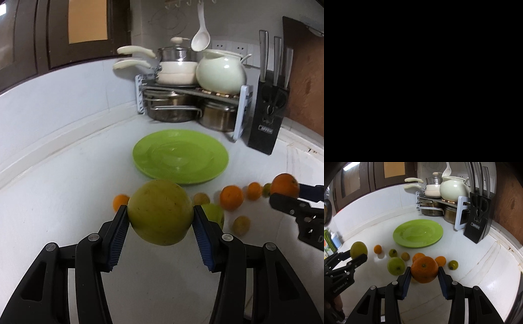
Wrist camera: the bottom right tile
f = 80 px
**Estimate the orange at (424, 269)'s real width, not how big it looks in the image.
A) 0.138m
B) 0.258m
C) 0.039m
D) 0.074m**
C) 0.039m

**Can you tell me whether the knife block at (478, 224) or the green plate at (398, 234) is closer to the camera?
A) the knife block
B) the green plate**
A) the knife block

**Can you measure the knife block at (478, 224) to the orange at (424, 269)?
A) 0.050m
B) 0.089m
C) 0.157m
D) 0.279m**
D) 0.279m

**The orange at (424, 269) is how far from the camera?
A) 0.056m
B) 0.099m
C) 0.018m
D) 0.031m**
B) 0.099m

